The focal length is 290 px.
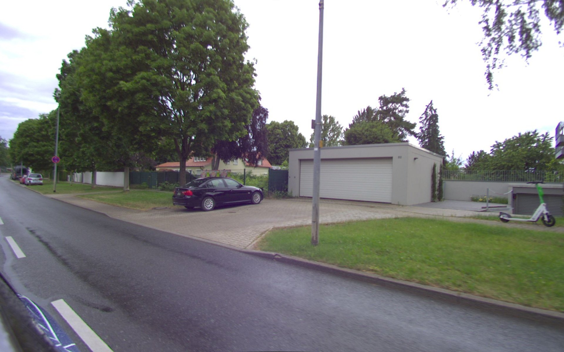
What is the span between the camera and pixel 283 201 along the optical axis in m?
17.5

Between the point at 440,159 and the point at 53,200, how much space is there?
2887 cm

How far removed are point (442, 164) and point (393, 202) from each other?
24.0 feet

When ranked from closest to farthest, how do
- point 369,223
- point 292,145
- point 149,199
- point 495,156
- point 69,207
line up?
point 369,223 < point 69,207 < point 149,199 < point 495,156 < point 292,145

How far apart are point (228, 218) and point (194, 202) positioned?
214 centimetres

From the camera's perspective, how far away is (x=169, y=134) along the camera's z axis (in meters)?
13.7

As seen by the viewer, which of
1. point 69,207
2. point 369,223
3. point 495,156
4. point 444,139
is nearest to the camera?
point 369,223

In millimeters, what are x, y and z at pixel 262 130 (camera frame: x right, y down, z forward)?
(-2333, -6552, 44133)

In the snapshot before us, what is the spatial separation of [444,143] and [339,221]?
5322cm

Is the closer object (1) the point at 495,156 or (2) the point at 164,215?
(2) the point at 164,215

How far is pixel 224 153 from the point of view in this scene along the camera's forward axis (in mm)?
42879

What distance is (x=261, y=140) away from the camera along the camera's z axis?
4375 centimetres

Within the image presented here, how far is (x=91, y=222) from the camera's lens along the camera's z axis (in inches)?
437

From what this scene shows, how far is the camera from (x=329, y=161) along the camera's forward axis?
1764 centimetres

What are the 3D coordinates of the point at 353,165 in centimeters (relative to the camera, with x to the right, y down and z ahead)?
(431, -53, 1662)

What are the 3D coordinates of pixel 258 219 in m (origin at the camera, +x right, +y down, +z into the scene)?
(-0.69, 1.56, 10.55)

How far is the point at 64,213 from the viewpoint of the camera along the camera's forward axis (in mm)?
14102

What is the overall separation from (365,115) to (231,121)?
4158 cm

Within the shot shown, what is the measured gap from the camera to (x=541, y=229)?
22.2 feet

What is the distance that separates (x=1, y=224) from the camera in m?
10.6

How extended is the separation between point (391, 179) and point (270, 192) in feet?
23.3

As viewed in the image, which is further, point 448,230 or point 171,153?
point 171,153

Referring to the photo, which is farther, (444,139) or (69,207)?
(444,139)
